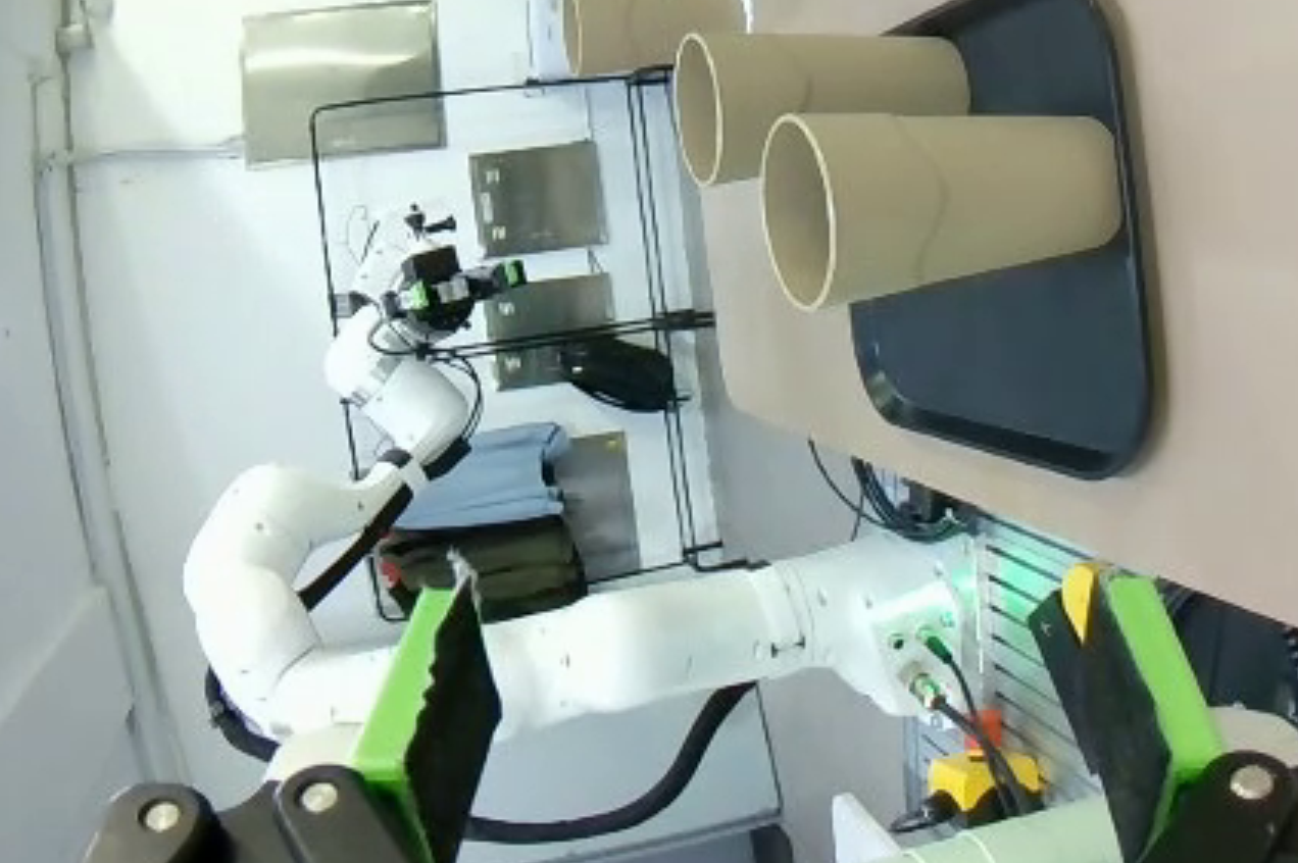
(1) Planning a pinch grasp on the cup located at (883, 206): how wide is it, in centimetres? Format: JSON
Solution: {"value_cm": 7.1}
(2) How long would a straight line from the black tray located at (1017, 362) to the cup located at (883, 206) be, in centimetres? Format: JSON
Solution: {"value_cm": 21.1}
(3) Is it the black tray located at (1017, 362) or the cup located at (883, 206) that's farther from the camera? Format: JSON
Solution: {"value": "black tray"}
(4) What's the real length of the cup located at (883, 206), longest dimension, in centimetres? Format: JSON
Solution: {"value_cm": 16.8}
